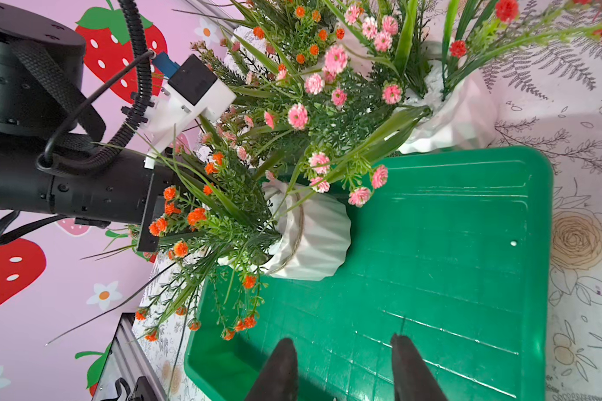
If we only count the gripper's forward direction, how far is the storage box @ 448,252 from the fingertips?
about 14.7 cm
Check whether the end effector's approach axis comes within 5 cm of the storage box @ 448,252. Reply YES or NO.
NO
